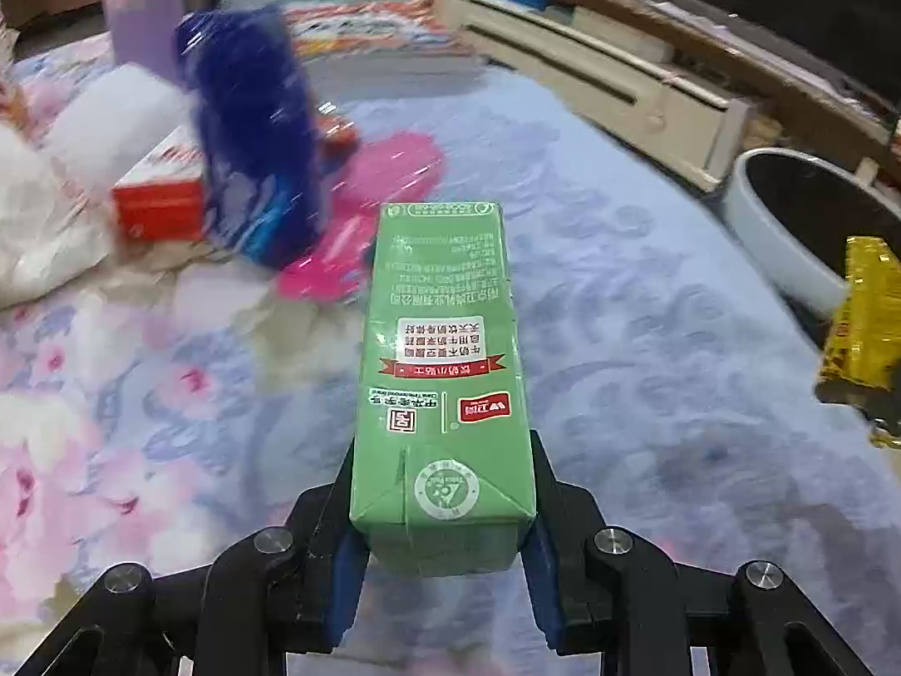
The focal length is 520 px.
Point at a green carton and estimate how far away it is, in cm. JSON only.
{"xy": [445, 469], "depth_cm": 9.0}
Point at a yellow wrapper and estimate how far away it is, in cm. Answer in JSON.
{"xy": [855, 372], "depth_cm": 12.4}
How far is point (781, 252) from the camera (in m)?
0.236
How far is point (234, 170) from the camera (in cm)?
16.8
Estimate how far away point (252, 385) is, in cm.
16.4
